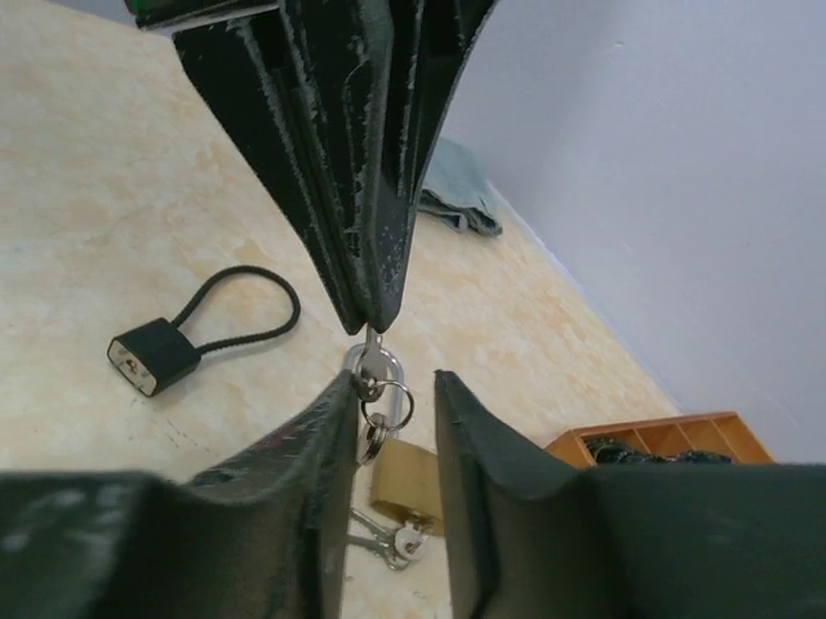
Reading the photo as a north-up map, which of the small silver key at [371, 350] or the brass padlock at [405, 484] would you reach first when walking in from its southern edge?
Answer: the brass padlock
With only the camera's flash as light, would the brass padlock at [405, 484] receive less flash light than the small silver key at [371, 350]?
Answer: yes
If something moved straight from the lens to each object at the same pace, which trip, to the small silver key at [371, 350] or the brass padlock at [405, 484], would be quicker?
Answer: the small silver key
